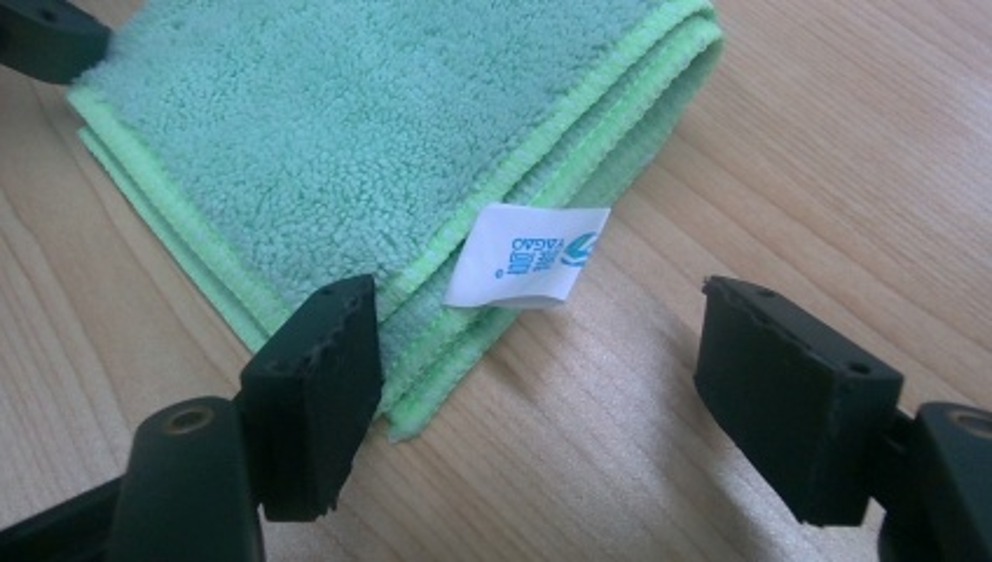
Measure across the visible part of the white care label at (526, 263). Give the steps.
True size: about 1.7 cm
Edges: (525, 309), (529, 206)
Size in the image = sqrt((529 - 525)^2 + (309 - 206)^2) = 103 px
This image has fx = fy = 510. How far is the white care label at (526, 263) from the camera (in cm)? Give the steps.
Depth = focal length * true size / size in the image = 510 * 1.7 / 103 = 8.4 cm
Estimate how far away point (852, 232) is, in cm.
11.9
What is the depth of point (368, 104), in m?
0.10
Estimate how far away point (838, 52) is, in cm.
14.2
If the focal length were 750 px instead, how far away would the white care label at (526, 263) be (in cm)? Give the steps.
Depth = focal length * true size / size in the image = 750 * 1.7 / 103 = 12.4 cm
